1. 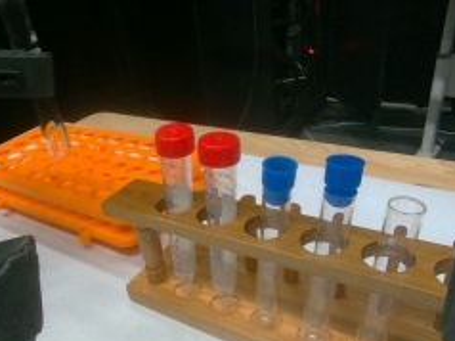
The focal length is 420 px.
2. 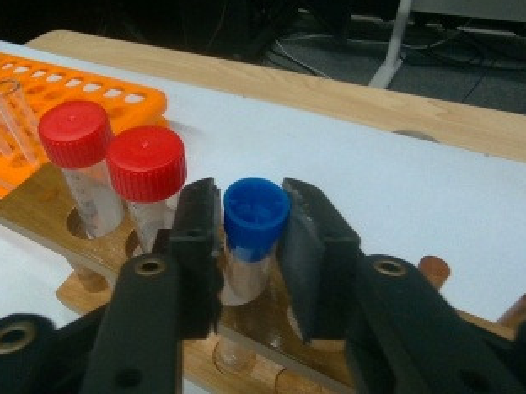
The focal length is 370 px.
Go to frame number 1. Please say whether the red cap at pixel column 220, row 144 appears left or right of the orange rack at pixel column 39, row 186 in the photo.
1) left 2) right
2) right
